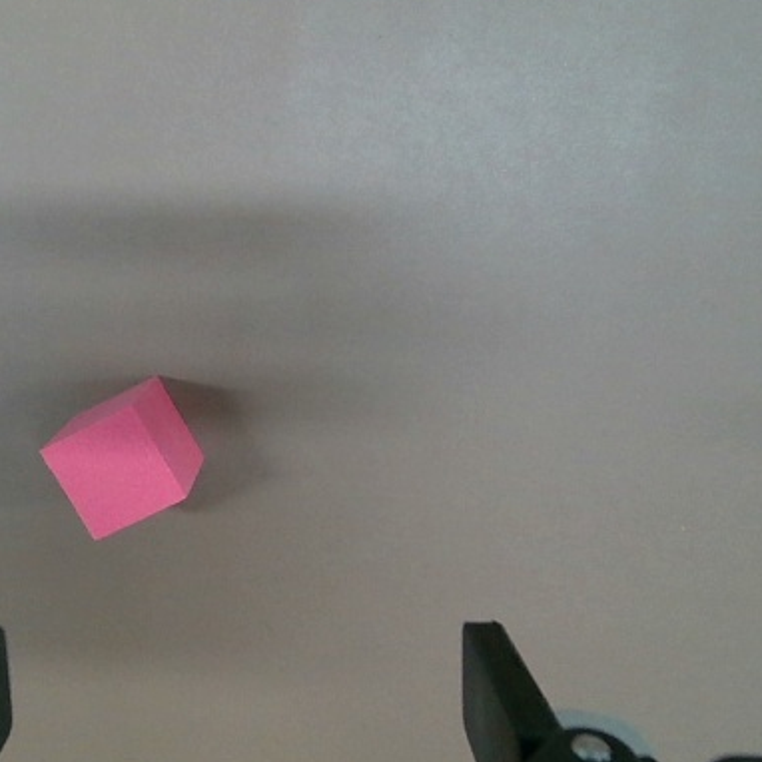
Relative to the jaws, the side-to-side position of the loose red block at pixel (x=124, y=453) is 7 centimetres left.
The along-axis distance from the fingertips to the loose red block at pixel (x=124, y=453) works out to 25 centimetres.
